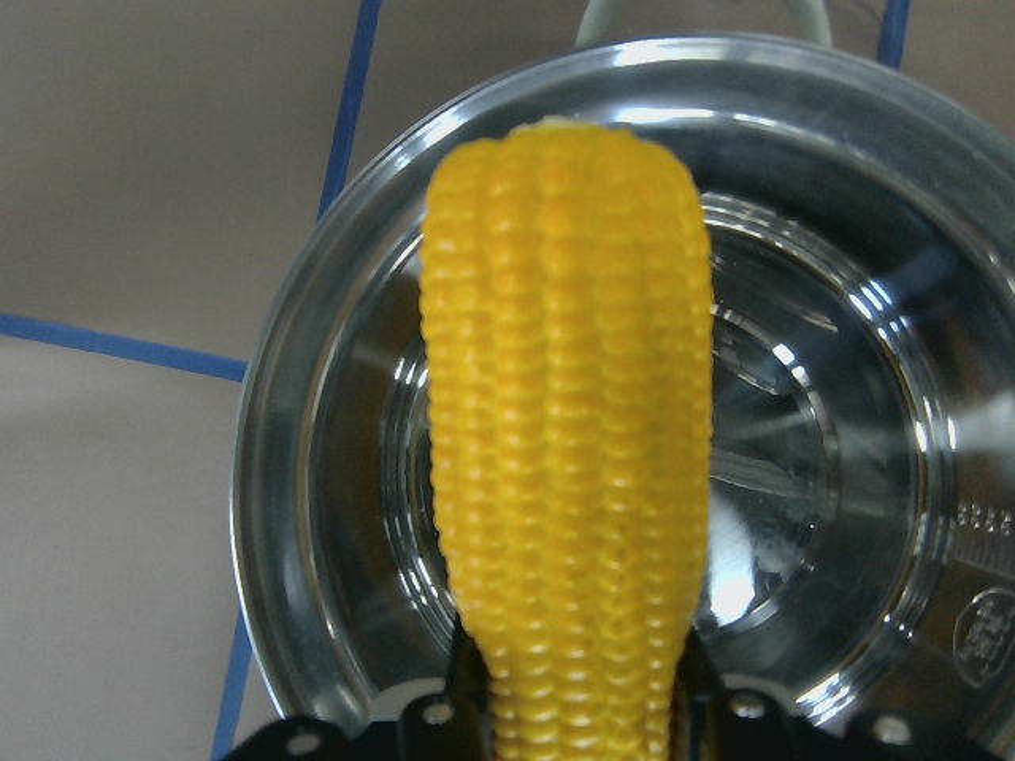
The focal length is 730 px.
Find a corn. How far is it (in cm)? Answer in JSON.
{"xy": [565, 305], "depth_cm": 11.3}
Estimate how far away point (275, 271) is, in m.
0.347
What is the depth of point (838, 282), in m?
0.252
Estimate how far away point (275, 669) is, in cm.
20.2
